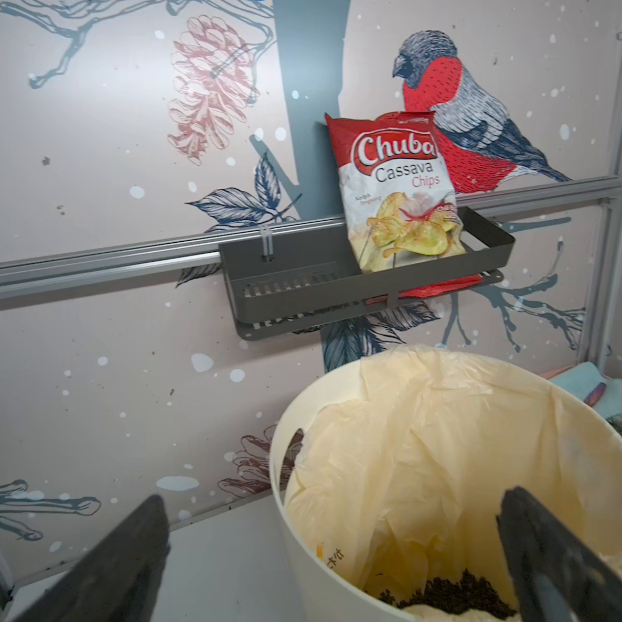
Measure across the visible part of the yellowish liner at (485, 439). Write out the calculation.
Actual size: about 25.7 cm
Opposite edges: (465, 582), (497, 361)
Size in the image = sqrt((497 - 465)^2 + (582 - 361)^2) = 223 px
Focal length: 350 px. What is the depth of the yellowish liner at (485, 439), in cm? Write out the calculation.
Depth = focal length * actual size / size in the image = 350 * 25.7 / 223 = 40.3 cm
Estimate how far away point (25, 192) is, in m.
0.42
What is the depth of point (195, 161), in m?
0.49
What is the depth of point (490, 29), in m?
0.58
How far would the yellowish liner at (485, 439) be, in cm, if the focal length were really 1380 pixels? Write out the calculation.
Depth = focal length * actual size / size in the image = 1380 * 25.7 / 223 = 159.0 cm
